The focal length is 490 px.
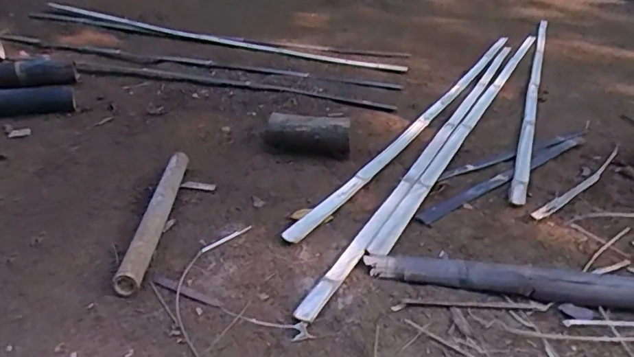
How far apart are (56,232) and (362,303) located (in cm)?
85.4

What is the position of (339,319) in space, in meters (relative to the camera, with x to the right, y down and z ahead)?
(0.049, 0.303, 1.052)

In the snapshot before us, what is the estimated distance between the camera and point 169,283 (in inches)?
43.97

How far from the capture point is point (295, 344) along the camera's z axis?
3.229 feet

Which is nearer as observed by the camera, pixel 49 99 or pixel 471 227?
pixel 471 227

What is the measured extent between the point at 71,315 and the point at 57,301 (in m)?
0.05

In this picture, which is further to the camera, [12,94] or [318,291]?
[12,94]

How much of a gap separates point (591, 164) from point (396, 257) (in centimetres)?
97.1

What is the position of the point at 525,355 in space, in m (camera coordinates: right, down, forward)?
(0.420, 0.355, 0.982)

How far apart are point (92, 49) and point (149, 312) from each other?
191.6 cm

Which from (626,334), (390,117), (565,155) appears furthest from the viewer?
(390,117)

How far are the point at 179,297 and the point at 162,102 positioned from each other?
51.75 inches

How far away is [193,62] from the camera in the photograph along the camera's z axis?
2535 millimetres

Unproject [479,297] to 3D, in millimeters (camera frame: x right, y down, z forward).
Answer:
(376, 275, 1128)

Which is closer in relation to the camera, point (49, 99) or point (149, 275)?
point (149, 275)

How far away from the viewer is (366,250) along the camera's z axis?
48.54 inches

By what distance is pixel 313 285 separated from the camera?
1.12m

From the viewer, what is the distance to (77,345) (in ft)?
3.12

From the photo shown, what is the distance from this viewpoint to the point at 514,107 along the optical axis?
7.059 feet

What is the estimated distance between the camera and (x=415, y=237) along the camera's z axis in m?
1.32

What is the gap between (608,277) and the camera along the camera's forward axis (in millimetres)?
1134

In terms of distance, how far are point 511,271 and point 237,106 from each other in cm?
136.1

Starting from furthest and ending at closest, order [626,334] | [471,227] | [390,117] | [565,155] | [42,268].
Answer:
1. [390,117]
2. [565,155]
3. [471,227]
4. [42,268]
5. [626,334]
